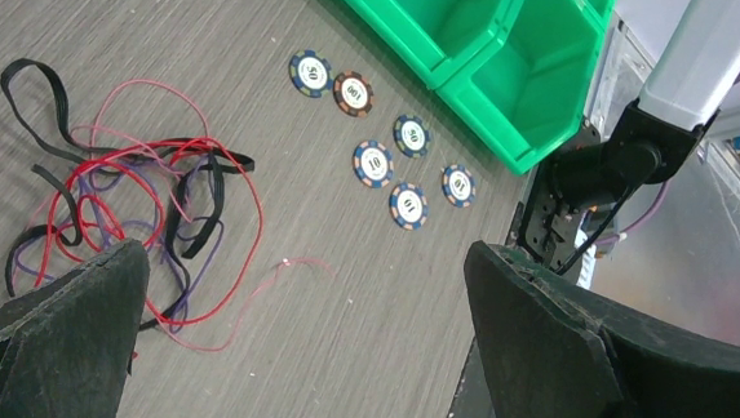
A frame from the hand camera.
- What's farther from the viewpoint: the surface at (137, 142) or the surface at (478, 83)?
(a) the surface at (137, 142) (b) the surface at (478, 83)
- (b)
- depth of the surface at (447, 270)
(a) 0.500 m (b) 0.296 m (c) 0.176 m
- (a)
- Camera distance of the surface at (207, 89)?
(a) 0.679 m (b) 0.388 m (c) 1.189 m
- (b)
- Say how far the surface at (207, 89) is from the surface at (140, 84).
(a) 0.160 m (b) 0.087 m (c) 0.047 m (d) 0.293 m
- (c)
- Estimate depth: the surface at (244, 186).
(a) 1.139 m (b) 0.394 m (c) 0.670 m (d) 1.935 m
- (b)
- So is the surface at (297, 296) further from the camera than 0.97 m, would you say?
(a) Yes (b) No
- (b)
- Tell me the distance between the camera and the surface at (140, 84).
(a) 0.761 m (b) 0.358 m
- (b)
